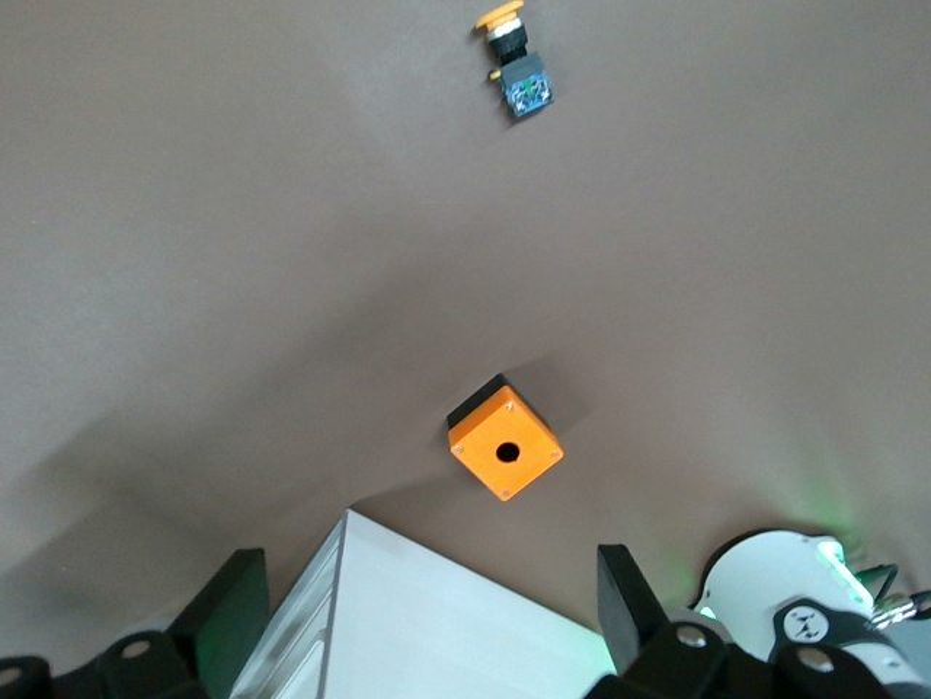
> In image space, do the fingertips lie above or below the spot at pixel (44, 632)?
above
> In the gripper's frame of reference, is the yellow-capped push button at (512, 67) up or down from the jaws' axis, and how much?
up by 243 mm
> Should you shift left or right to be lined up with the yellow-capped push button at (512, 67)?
right
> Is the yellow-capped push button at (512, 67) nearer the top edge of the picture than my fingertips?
yes
